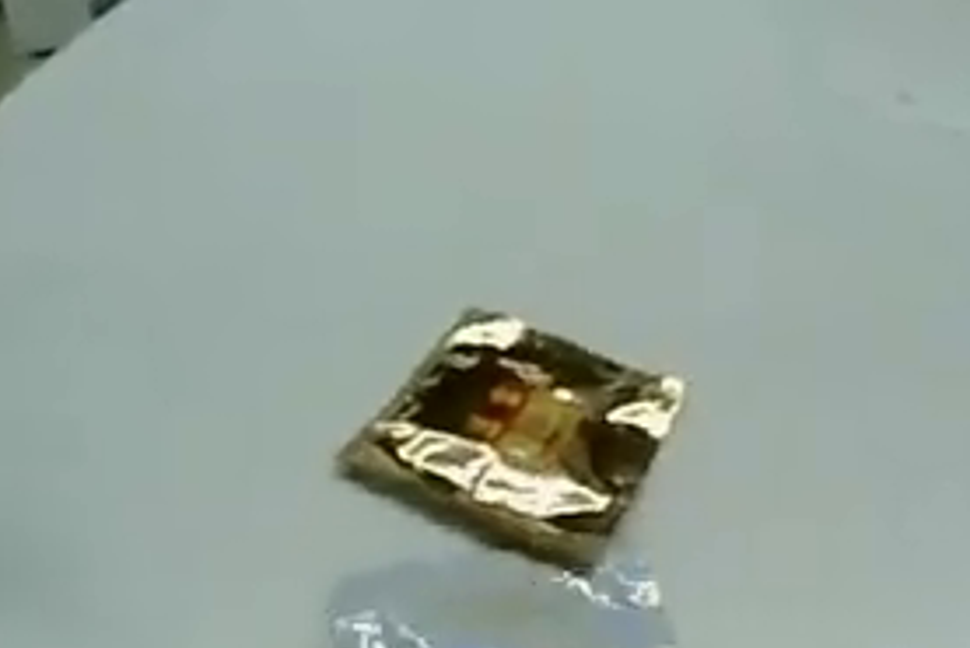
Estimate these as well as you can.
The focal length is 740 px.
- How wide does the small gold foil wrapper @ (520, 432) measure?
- 6.1 centimeters
